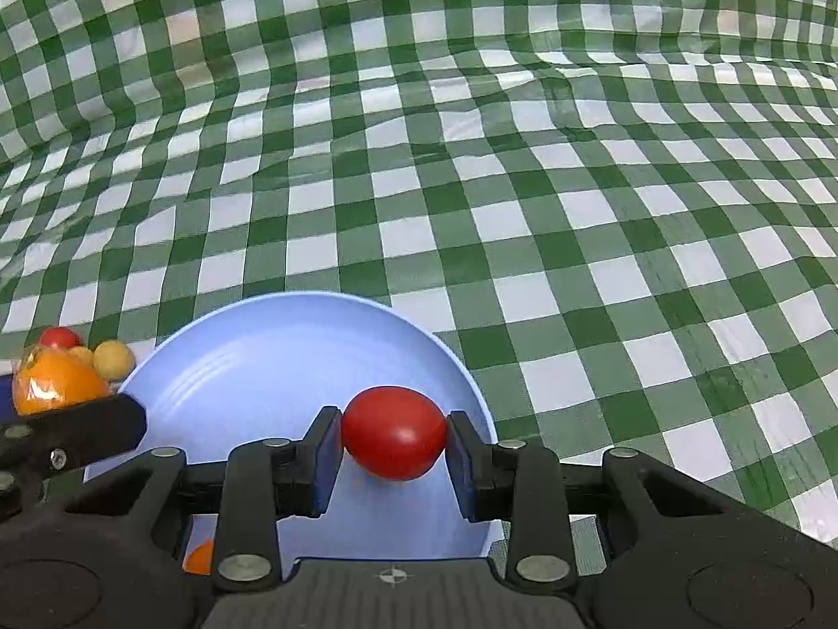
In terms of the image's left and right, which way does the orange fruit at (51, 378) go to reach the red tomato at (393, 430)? Right.
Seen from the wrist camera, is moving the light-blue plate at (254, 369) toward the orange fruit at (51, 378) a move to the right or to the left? Left.
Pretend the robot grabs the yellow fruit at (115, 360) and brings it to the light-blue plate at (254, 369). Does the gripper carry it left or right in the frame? Right.
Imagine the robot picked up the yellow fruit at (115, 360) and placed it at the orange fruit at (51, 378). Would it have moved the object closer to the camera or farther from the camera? Closer.
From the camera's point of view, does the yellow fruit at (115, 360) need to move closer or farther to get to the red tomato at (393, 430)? Closer.
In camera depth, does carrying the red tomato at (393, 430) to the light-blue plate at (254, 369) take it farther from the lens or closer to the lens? Farther.
